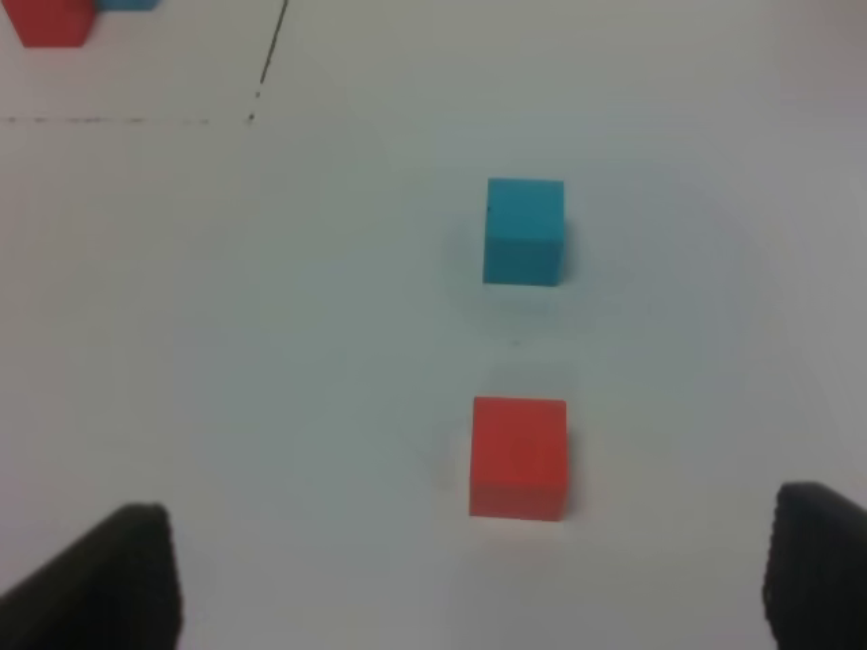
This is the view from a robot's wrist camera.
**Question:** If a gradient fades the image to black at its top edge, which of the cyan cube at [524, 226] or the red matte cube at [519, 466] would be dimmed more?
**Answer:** the cyan cube

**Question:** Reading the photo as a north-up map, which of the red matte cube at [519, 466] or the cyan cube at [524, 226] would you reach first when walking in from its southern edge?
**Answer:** the red matte cube

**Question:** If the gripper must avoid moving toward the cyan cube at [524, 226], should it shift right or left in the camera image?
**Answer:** left

